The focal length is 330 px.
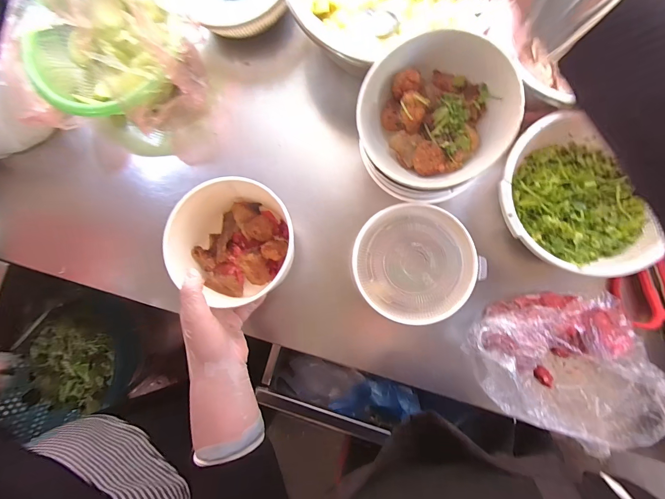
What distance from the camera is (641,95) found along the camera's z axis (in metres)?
0.20

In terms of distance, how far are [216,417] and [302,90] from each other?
0.45 meters

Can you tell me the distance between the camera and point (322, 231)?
19.86 inches

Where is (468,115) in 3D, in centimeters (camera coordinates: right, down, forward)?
(13.8, -13.6, 33.4)

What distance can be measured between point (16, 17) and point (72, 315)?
395mm

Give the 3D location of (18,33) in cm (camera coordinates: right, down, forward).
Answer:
(-39.7, -27.3, 40.7)

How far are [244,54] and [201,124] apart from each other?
0.417ft

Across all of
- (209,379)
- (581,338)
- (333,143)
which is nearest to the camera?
(209,379)

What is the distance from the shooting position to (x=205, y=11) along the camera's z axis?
1.442 feet

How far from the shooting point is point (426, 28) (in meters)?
0.44

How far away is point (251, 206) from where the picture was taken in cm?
40.2

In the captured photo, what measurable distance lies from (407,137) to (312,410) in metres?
0.41

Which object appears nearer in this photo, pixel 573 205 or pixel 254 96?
pixel 573 205

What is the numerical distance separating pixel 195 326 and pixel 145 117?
31.0cm

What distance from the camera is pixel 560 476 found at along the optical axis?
0.23 meters

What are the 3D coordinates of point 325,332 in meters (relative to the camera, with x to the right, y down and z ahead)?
(-0.012, 0.126, 0.498)

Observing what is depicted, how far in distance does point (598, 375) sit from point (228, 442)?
0.45 metres

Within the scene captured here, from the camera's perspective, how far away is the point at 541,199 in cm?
41.7

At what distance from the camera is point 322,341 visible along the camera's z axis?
0.49m

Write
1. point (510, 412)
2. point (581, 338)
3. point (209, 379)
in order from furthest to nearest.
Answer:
point (510, 412)
point (581, 338)
point (209, 379)

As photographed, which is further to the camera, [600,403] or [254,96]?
[254,96]

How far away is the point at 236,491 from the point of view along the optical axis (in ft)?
1.16
